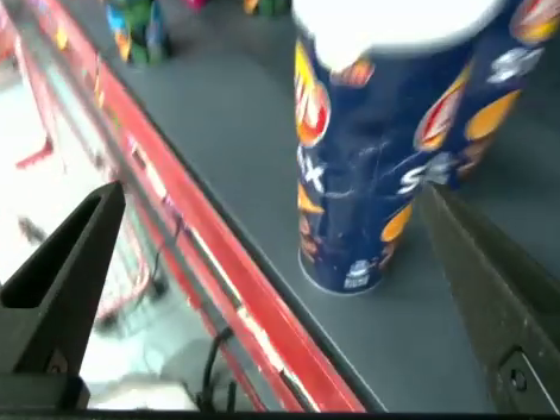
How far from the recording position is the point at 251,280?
314mm

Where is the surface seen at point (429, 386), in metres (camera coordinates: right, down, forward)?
(0.092, 0.109, 0.252)

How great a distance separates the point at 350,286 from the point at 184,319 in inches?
41.86

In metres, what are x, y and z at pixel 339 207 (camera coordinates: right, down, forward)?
(0.029, -0.001, 0.199)

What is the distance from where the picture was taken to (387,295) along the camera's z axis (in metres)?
0.286

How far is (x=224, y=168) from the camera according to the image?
1.214 ft

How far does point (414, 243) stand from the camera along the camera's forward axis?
1.018ft

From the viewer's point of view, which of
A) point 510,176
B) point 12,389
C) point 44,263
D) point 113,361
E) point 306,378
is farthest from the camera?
point 113,361

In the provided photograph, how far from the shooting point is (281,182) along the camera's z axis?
0.359m

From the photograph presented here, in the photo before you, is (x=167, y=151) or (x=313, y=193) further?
(x=167, y=151)

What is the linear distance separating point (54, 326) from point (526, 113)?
0.431 m

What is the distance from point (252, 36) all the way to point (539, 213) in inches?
14.82

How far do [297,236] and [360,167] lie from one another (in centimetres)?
15.9

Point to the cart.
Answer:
[38, 112]

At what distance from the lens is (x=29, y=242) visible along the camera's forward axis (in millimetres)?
1294

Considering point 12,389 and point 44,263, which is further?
point 44,263

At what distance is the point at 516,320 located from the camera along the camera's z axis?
3.30 inches

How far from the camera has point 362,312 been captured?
279 mm
